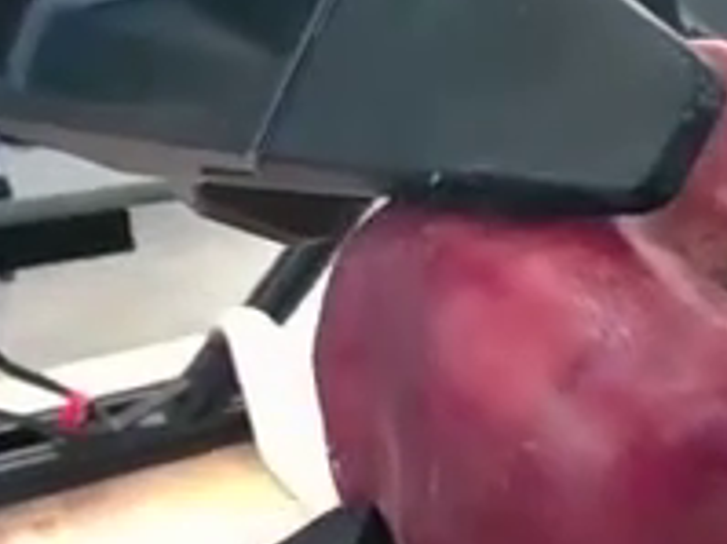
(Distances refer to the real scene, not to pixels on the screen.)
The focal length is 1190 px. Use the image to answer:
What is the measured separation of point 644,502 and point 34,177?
102.7 cm

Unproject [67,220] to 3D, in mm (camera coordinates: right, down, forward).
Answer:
(-238, -40, 1041)

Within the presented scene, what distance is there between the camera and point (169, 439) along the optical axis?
2.278 ft

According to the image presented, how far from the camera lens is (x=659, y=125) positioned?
0.102 metres

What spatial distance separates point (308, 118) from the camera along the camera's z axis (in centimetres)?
11.2

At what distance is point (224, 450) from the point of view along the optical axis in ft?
2.286

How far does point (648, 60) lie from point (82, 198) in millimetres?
969

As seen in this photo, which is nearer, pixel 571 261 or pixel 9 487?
pixel 571 261

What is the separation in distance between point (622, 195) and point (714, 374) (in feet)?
0.073

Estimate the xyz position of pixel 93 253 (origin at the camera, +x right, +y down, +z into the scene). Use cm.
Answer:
(-22.1, -1.3, 105.3)

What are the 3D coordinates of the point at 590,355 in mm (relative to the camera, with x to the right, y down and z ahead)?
(17, 6, 90)

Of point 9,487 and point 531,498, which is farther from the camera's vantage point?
point 9,487

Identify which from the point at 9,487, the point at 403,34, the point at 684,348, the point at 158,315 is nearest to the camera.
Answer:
the point at 684,348

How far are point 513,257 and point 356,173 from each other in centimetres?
1.9

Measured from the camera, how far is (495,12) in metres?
0.106

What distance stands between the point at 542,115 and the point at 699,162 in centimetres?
1.5

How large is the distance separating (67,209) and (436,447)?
0.969 metres

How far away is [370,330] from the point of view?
0.109 m

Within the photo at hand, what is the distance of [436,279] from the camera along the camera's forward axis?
0.339 ft

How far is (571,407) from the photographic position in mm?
88

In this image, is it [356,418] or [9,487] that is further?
[9,487]

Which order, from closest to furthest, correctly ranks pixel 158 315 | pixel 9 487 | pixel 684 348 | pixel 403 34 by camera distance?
pixel 684 348, pixel 403 34, pixel 9 487, pixel 158 315

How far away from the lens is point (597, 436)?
0.086 m
